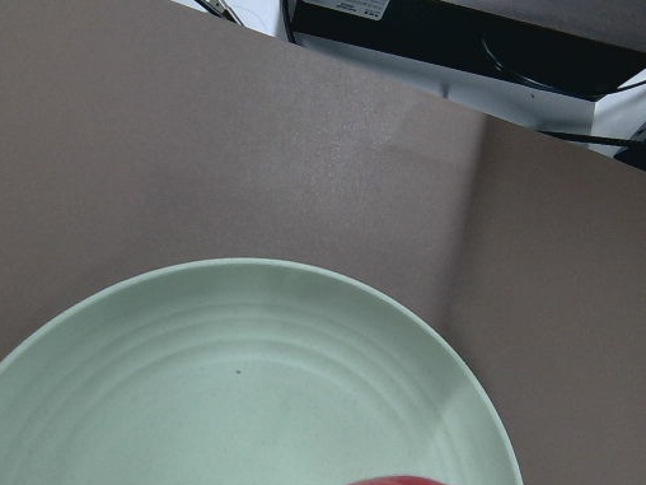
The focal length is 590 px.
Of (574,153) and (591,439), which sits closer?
(591,439)

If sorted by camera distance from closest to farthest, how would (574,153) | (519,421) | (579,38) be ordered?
(519,421), (574,153), (579,38)

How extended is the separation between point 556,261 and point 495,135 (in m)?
0.070

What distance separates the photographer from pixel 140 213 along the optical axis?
0.848ft

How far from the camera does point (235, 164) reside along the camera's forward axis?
269 mm

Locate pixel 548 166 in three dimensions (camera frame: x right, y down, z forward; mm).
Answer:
(115, -39, 295)

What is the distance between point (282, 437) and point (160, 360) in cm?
6.0

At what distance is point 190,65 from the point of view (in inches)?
10.79

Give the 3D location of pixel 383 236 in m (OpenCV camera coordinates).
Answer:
(0.028, -0.003, 0.274)

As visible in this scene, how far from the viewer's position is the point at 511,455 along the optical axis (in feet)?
0.775

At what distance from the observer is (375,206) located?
276 mm

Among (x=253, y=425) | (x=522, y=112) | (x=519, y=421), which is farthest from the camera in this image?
(x=522, y=112)

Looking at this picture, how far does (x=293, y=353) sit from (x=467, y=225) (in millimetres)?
104

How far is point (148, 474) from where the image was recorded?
235mm

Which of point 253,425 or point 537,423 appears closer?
point 253,425

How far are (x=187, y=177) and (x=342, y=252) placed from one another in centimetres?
7.7

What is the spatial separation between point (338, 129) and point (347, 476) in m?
0.157

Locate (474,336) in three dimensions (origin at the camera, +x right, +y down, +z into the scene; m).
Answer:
(0.072, 0.044, 0.272)

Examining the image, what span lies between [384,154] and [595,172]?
0.113m

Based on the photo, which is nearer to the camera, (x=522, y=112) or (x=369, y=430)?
(x=369, y=430)

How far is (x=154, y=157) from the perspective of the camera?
0.866 ft

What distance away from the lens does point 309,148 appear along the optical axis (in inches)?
10.87

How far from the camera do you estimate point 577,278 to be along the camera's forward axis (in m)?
0.286
